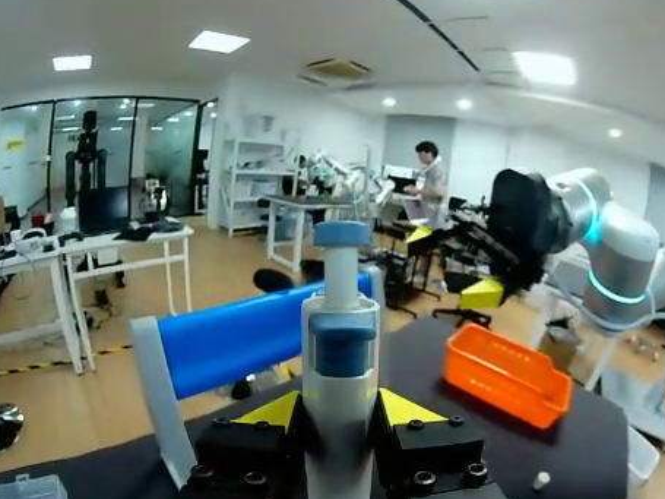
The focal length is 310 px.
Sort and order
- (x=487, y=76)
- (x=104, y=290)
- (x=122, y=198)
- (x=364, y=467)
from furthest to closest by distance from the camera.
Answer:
(x=487, y=76) > (x=104, y=290) > (x=122, y=198) > (x=364, y=467)

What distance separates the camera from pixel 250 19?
2.35 m

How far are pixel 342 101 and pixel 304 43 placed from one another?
8.894ft

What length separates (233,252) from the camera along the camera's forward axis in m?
3.76

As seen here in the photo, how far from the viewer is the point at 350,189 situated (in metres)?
2.92

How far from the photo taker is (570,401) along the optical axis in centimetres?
50.5

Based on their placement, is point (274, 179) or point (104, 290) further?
point (274, 179)

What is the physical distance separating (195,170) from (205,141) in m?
0.60

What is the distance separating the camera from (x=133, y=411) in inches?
45.77

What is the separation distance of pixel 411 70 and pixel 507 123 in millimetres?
2267

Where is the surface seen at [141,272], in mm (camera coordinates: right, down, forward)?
(-1983, 204, 2775)

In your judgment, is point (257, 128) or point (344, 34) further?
point (257, 128)

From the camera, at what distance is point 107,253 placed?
7.823 feet

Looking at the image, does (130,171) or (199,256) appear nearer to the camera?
(199,256)

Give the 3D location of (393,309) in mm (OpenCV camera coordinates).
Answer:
(551, 533, 2707)

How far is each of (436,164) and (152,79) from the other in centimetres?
489.0

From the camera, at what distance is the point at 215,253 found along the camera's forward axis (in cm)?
361.9

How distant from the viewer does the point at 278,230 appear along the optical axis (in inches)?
170.41

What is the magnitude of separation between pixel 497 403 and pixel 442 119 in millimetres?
5988

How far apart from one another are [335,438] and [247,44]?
13.235 feet

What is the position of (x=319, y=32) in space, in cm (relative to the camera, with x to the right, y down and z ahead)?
(-14.3, -228.7, 268.6)

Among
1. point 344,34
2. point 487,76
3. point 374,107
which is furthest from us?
point 374,107

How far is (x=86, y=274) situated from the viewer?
123.3cm
